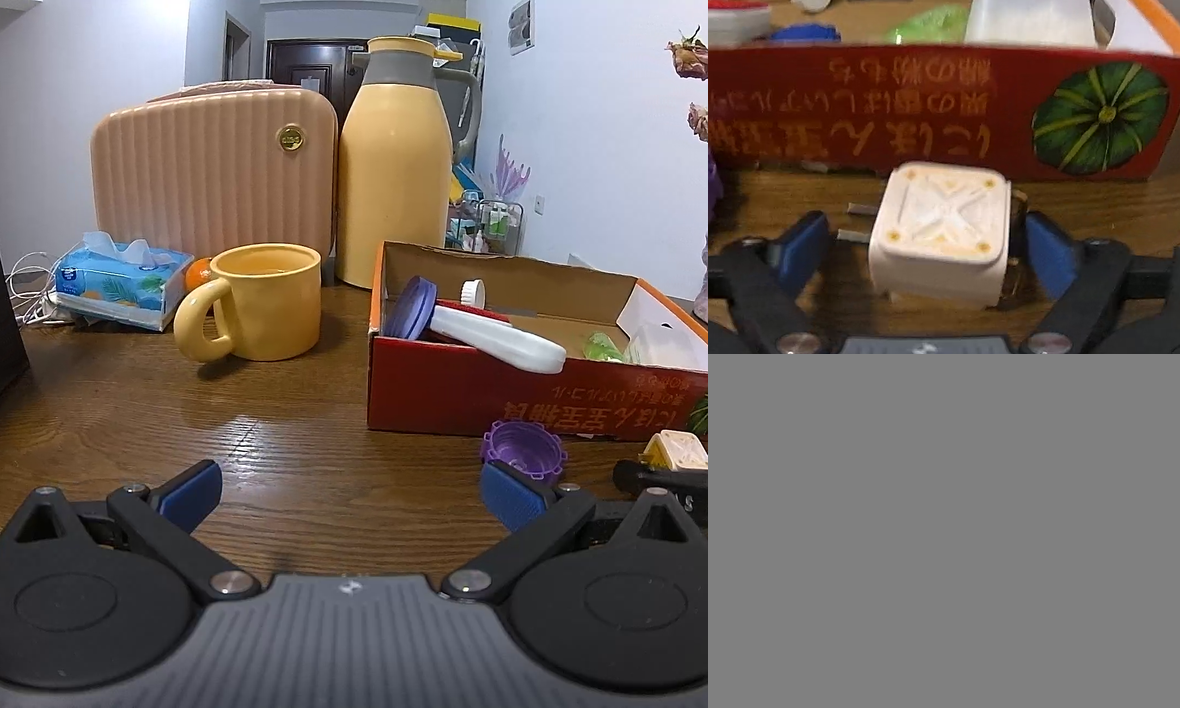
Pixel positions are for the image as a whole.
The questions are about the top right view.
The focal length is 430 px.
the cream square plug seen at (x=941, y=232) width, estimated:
4.3cm
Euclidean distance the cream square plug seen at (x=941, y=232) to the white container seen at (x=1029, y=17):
12.0cm
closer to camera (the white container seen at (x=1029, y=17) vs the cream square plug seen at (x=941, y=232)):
The cream square plug
